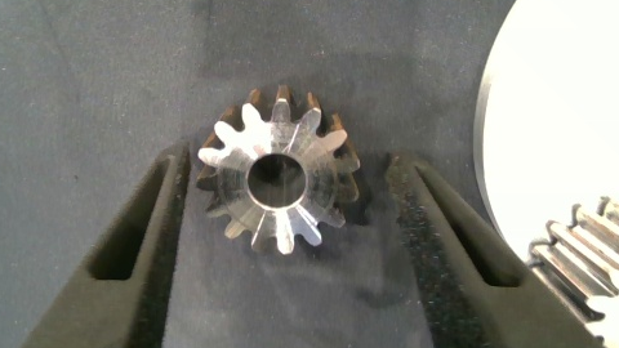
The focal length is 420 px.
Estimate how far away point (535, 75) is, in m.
0.11
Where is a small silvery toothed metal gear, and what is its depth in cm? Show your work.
Pixel: (286, 197)
Endpoints: (226, 215), (340, 122)
Size in pixels = sqrt((340 - 226)**2 + (215 - 122)**2) = 147 px
Physical size ~ 4.0 cm
Depth = focal length * physical size / size in pixels = 420 * 4.0 / 147 = 11.4 cm
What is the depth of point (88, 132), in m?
0.13
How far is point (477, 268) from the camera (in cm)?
8.4
